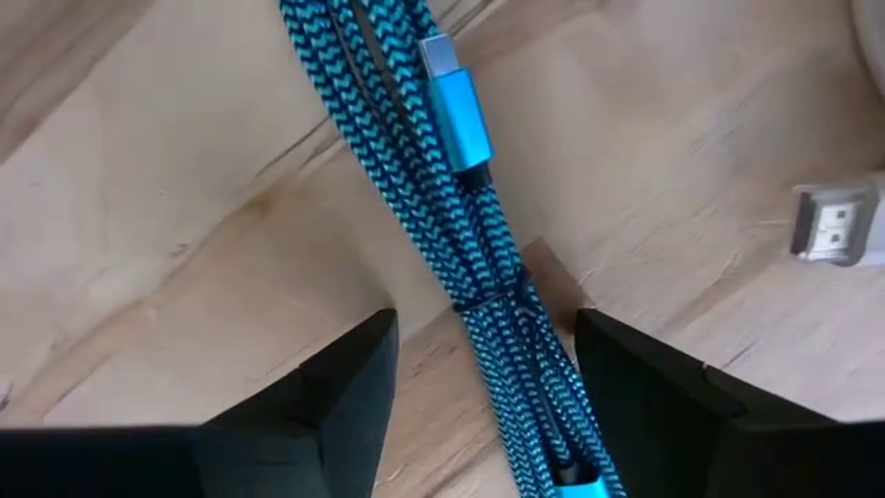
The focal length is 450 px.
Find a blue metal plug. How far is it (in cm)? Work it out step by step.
Pixel: (457, 118)
Opposite edges: (437, 35), (474, 167)
Span in pixels = √((474 - 437)² + (167 - 35)²) = 137 px
Actual span ≈ 2.5 cm
Depth = focal length × actual span / span in pixels = 450 × 2.5 / 137 = 8.2 cm
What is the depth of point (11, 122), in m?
0.088
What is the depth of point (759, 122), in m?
0.098
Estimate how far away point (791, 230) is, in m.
0.106
